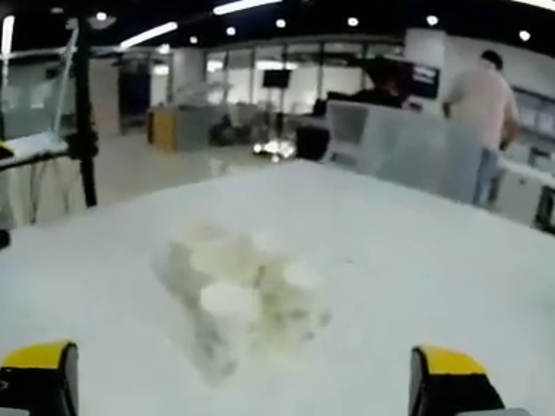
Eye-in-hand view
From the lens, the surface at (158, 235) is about 0.502 m away.
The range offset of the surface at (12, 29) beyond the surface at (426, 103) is 0.554 m.
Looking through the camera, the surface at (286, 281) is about 0.273 m away.
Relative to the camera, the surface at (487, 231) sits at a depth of 0.654 m.
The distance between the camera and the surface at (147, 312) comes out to 0.316 m.
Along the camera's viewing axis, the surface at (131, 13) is 4.107 m out.
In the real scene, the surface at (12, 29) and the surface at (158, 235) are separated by 6.068 m, point to point.
